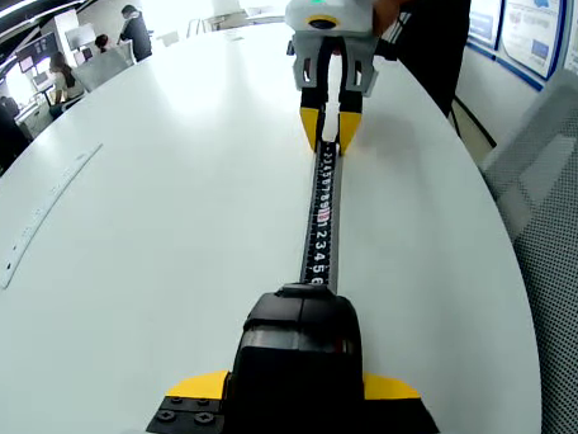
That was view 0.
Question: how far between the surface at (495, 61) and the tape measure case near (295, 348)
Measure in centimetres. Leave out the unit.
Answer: 229.0

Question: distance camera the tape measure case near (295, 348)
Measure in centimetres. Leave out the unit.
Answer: 7.3

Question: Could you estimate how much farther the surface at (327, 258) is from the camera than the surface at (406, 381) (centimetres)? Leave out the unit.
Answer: 5.7

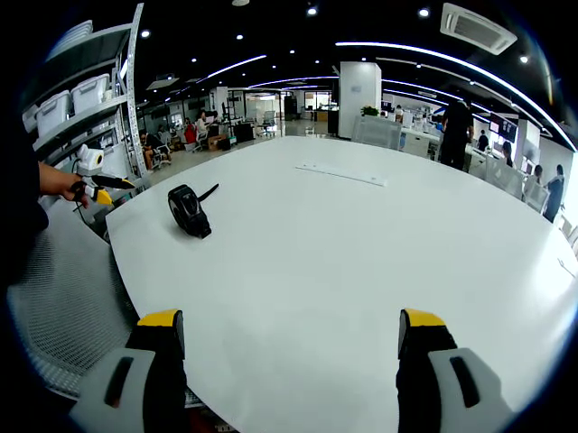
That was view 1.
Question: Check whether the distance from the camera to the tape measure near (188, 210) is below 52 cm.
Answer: Yes.

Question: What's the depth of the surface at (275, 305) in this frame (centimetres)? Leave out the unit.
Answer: 21.4

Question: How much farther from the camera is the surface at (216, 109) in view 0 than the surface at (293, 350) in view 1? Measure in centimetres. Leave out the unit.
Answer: 23.2

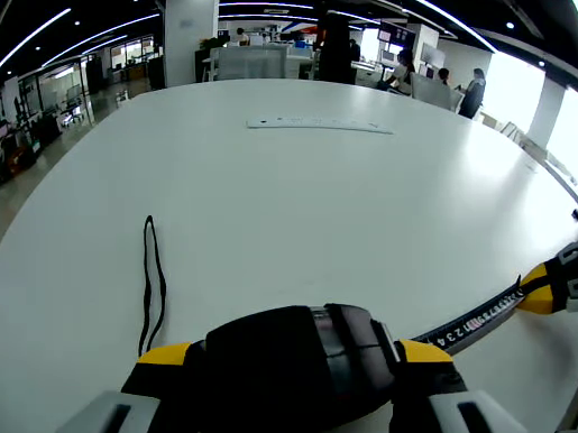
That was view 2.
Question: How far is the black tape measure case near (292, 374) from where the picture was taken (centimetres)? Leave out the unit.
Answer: 5.5

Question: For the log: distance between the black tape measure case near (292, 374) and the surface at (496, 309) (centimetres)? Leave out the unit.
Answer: 20.8

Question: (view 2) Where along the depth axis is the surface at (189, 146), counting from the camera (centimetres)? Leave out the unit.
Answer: 33.2

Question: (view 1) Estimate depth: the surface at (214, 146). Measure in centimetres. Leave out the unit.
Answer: 419.1

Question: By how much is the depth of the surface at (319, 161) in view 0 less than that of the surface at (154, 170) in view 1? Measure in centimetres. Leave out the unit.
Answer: 327.5

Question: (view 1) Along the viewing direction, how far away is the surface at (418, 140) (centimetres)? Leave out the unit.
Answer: 226.7

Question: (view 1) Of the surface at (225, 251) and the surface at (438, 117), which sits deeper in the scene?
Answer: surface at (438, 117)

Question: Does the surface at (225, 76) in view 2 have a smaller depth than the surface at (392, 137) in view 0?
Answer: No.

